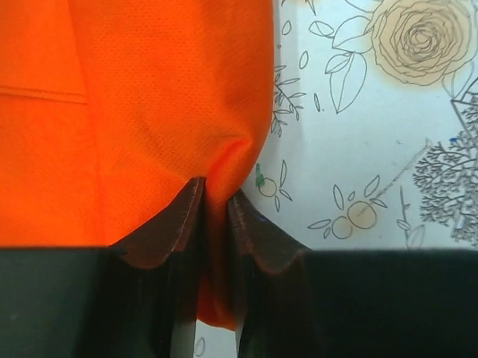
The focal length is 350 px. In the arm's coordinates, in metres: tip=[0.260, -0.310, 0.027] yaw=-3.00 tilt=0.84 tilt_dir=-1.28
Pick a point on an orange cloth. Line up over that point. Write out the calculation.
Orange cloth: pixel (117, 63)
Spot straight below the gripper: (214, 188)
Gap right in the image ~ -0.033 m
Gap up in the image ~ 0.050 m
Image right, in the arm's axes = (cos(yaw), sin(yaw)) = (cos(-3.00), sin(-3.00)) = (-0.990, -0.141)
Image up, in the arm's axes = (-sin(yaw), cos(yaw)) = (0.141, -0.990)
Move = gap right * image right + gap up * image up = -0.033 * (-0.990, -0.141) + 0.050 * (0.141, -0.990) = (0.040, -0.045) m
Target = tip + move = (0.260, -0.310) + (0.040, -0.045) = (0.300, -0.355) m
Length of the move = sqrt(0.040**2 + (-0.045)**2) = 0.060 m
Already lined up (within 0.02 m)? 0.060 >= 0.02, so no
